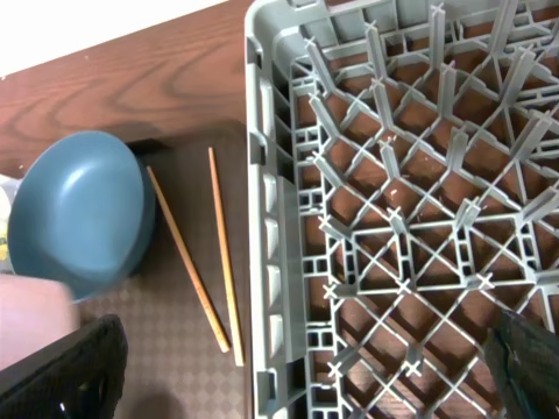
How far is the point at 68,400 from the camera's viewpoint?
0.075 m

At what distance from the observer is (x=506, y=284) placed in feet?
0.978

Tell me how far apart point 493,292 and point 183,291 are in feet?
1.011

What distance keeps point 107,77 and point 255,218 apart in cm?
38.5

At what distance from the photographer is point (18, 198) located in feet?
1.582

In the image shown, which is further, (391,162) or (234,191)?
(234,191)

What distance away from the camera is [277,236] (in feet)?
1.078

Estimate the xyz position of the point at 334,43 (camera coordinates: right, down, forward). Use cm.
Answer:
(6.0, -17.8, 40.0)

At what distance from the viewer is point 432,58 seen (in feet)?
1.126

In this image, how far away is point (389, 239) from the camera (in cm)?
34.4

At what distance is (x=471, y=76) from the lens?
1.101ft

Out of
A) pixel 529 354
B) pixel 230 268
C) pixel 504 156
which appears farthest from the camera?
pixel 230 268

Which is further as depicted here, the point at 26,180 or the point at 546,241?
the point at 26,180

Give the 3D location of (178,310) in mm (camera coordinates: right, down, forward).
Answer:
(-109, 110, 421)

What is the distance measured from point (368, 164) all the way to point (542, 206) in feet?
0.512

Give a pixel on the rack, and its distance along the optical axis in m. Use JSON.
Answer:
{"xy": [457, 175], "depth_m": 0.338}

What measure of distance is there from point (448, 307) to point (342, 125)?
0.200 m

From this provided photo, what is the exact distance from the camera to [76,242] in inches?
19.36
